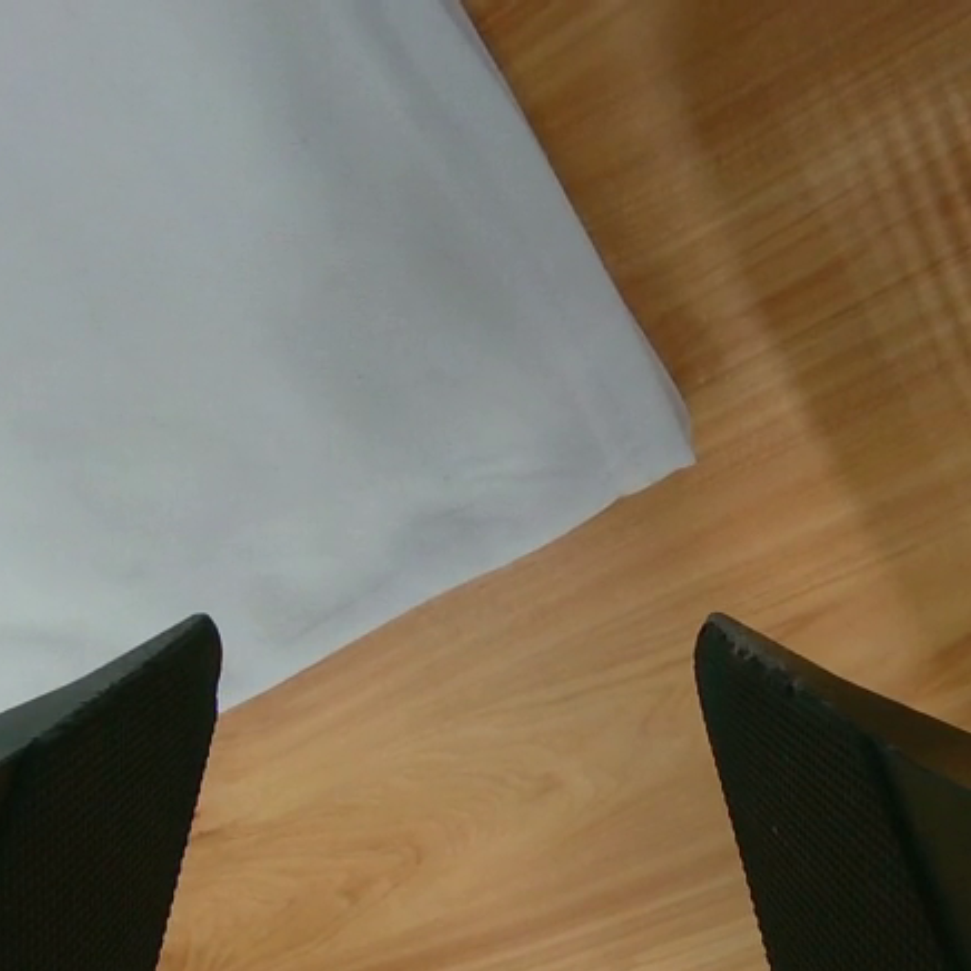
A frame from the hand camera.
The white cloth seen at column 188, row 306 is on the left or the right of the end effector? Tell me briefly. Confirmed: left.
Ignoring left-right and up-down, how far ahead of the fingers along the tool axis is the white cloth? Tell me briefly. 77 mm ahead.
